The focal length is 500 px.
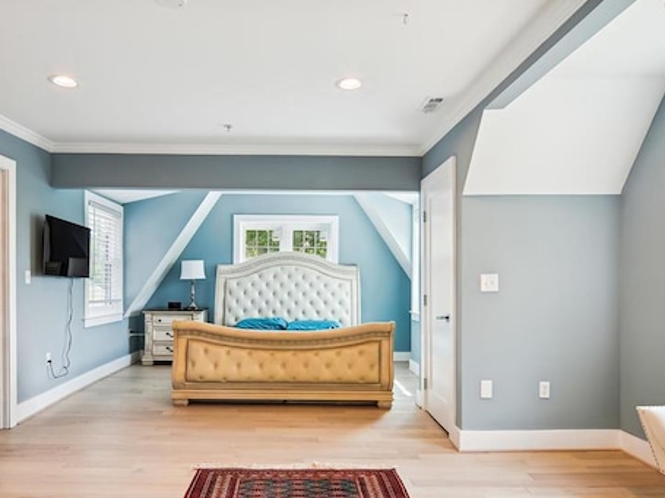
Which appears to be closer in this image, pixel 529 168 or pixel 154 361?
pixel 529 168

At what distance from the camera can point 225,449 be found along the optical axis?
130 inches

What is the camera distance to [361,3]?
2145mm

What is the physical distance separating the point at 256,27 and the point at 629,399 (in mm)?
3324

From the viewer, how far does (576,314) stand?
3589 millimetres

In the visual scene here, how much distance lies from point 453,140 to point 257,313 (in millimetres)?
3853

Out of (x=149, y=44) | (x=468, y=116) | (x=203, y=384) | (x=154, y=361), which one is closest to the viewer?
(x=149, y=44)

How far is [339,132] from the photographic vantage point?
410 cm

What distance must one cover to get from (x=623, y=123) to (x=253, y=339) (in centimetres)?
321

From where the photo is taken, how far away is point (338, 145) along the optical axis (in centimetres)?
450

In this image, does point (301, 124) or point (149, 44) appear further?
point (301, 124)

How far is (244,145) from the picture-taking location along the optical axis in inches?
174

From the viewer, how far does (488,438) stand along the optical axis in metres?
3.47

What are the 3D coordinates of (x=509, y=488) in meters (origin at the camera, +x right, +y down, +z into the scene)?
(0.98, 1.34, 2.84)

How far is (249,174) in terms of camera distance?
4.50 metres

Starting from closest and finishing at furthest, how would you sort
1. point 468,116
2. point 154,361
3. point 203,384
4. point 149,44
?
1. point 149,44
2. point 468,116
3. point 203,384
4. point 154,361

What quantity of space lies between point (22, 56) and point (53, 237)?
2043 mm

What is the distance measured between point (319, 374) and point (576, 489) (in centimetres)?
217

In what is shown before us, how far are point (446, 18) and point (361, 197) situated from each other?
433 centimetres

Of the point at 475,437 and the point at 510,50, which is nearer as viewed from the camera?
the point at 510,50

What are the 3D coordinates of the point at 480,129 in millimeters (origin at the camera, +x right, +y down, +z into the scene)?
(928, -759, 3263)

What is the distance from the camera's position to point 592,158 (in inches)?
135

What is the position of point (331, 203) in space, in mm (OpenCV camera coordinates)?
(-35, -637, 7074)
